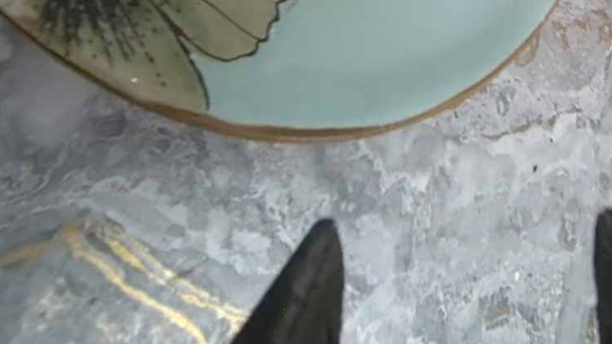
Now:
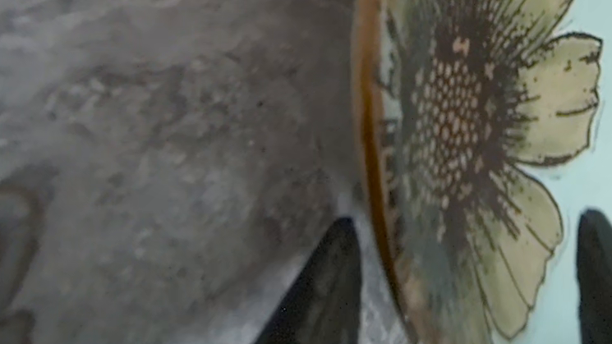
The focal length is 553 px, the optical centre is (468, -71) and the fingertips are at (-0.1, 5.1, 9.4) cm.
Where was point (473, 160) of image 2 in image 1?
out of view
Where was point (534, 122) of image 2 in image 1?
out of view
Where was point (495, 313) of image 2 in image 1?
[199, 41]
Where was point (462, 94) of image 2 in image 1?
out of view
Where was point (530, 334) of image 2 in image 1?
[261, 58]
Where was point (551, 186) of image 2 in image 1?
out of view
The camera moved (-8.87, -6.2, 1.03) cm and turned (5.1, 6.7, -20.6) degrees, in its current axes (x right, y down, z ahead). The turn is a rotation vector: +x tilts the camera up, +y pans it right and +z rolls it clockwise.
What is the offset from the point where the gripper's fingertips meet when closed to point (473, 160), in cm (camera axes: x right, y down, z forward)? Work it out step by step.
In image 1: out of view, so can't triangulate
Depth ≈ 10.8 cm
Right of the camera ≈ 0.1 cm
Down from the camera ≈ 4.2 cm
Offset = (right, down, depth) − fingertips = (0.1, 4.2, 10.8) − (-0.1, 5.1, 9.4) = (0.2, -0.9, 1.4) cm
Is that point where the fingertips would close? no
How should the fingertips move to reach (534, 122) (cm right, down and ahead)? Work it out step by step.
In image 1: out of view, so can't triangulate
Depth ≈ 12.2 cm
Right of the camera ≈ 1.5 cm
Down from the camera ≈ 4.0 cm
Offset = (right, down, depth) − fingertips = (1.5, 4.0, 12.2) − (-0.1, 5.1, 9.4) = (1.6, -1.1, 2.8) cm
Is that point where the fingertips would close? no
